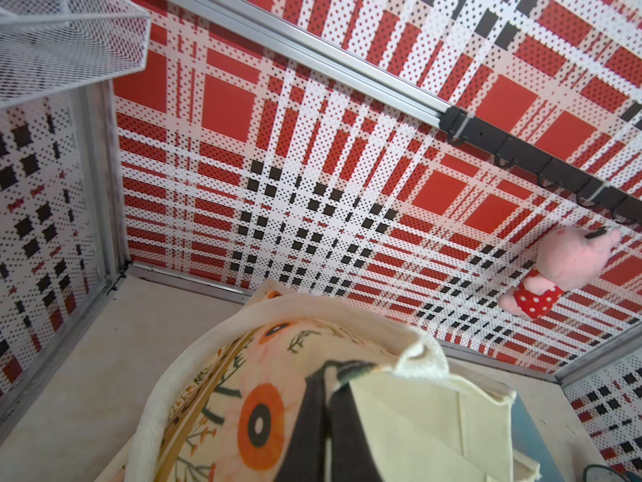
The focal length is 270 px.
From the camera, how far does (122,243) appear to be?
52.2 cm

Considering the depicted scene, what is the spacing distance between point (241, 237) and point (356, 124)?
11.71 inches

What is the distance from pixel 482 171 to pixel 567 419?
2.237 feet

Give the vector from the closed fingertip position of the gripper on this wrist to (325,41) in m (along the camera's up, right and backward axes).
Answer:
(0.274, 0.003, -0.227)

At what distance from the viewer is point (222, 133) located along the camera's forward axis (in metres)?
0.409

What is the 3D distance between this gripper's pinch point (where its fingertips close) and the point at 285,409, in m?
0.022

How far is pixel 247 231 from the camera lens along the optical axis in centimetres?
53.0

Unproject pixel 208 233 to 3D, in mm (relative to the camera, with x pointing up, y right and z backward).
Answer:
(13, -218, -531)

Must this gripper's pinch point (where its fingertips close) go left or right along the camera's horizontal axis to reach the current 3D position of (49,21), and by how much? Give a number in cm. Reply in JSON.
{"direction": "left", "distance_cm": 17.7}

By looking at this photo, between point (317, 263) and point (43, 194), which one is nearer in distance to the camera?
point (43, 194)

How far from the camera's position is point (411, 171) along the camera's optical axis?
44.5 centimetres

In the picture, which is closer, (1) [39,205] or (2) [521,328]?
(1) [39,205]

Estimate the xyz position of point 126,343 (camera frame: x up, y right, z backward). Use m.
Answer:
(-0.153, -0.312, -0.441)

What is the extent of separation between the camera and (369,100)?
376 millimetres

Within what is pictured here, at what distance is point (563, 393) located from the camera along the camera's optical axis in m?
0.802

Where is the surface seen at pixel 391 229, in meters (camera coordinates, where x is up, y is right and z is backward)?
(0.021, 0.139, -0.528)

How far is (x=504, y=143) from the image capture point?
0.369 metres

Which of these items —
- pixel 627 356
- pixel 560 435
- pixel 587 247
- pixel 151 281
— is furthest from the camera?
pixel 627 356

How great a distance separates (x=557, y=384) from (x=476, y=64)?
86.0cm

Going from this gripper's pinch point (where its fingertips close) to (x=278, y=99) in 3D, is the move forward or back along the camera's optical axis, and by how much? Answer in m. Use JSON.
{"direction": "forward", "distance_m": 0.282}

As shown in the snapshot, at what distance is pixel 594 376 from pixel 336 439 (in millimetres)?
1063

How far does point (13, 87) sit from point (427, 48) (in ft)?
1.297

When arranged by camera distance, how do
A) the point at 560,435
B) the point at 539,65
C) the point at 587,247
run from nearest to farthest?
the point at 539,65
the point at 587,247
the point at 560,435

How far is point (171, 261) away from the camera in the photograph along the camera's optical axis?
572 millimetres

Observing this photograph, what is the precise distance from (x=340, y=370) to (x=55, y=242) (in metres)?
0.497

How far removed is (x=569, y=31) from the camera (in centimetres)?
32.2
